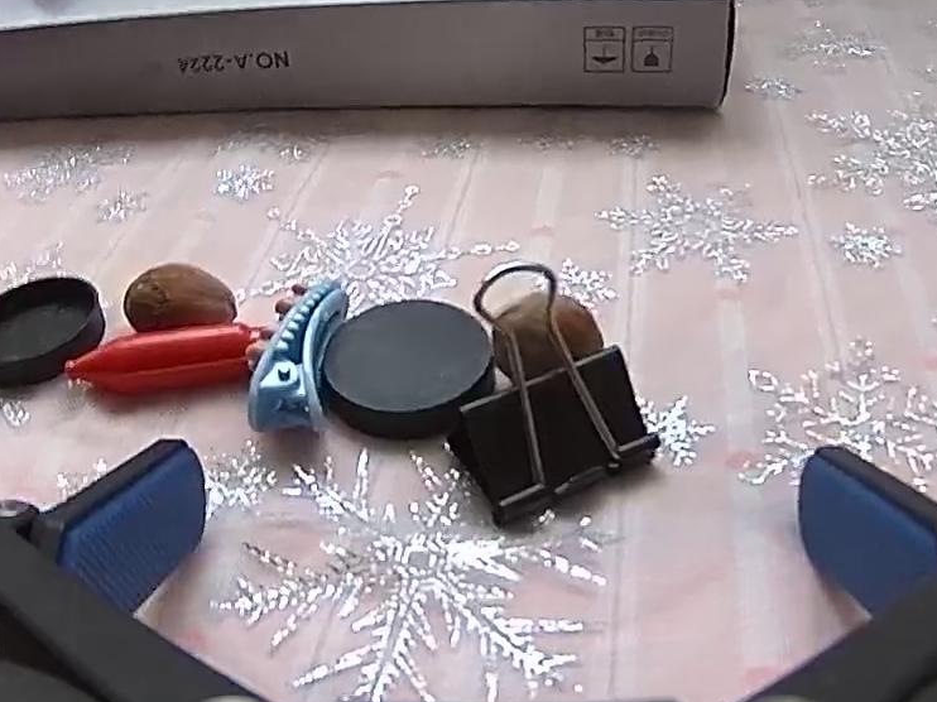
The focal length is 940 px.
**Question:** Which direction word would guide someone correctly about where the blue hair clip at (292, 364) is relative to the brown nut at (551, 322), left or right?
**Answer:** left

**Question:** Cutting a strip off one side of this photo to lose the brown nut at (551, 322) but keep the red crayon, which side should I cut, right or left?
**Answer:** right

**Question:** Pulling the red crayon toward the side edge of the photo it's farthest from: left or right?
**Answer:** right

**Question:** If a spotlight sweeping sideways lit the blue hair clip at (292, 364) first and then the black binder clip at (555, 427), which way was it moving, left or right?
**Answer:** right

**Question:** Would 'it's to the right of the black binder clip at (555, 427)' be a correct hint for locating the flat black disc in this photo?
**Answer:** no

